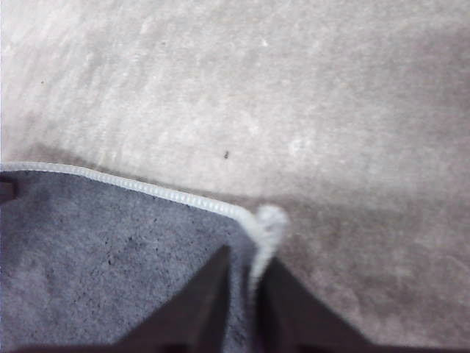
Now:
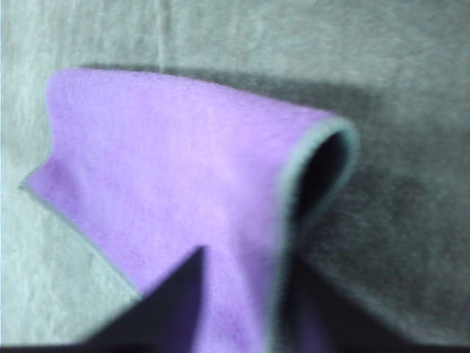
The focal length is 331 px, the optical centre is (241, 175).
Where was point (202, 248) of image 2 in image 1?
on the gripper
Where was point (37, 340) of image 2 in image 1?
out of view
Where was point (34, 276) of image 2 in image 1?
out of view
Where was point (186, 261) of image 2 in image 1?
on the gripper
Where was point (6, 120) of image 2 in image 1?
out of view
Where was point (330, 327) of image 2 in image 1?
on the gripper
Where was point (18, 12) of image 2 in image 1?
out of view
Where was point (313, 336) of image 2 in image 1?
on the gripper
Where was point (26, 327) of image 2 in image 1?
out of view
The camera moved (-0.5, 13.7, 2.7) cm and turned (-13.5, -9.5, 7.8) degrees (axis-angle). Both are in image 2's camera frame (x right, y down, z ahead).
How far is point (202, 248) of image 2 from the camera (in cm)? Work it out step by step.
In image 1: it moves with the camera, so can't triangulate
Depth by eye ≈ 12.0 cm
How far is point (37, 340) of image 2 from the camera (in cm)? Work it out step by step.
In image 1: out of view, so can't triangulate
Depth by eye ≈ 31.6 cm
